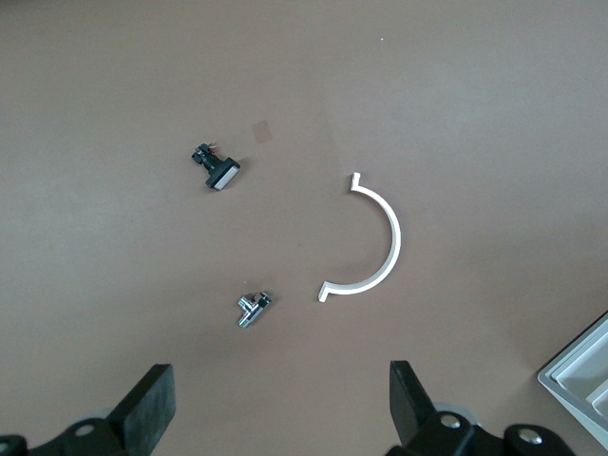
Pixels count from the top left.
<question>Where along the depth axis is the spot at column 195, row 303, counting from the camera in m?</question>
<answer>Around 0.562 m.</answer>
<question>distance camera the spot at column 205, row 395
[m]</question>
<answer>Around 0.577 m.</answer>
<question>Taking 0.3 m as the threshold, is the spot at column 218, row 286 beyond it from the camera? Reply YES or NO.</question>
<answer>YES.</answer>
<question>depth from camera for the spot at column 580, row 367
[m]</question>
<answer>Around 0.540 m.</answer>
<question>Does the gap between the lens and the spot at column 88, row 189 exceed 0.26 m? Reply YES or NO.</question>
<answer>YES.</answer>
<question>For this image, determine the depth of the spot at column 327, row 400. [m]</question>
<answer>Around 0.576 m.</answer>
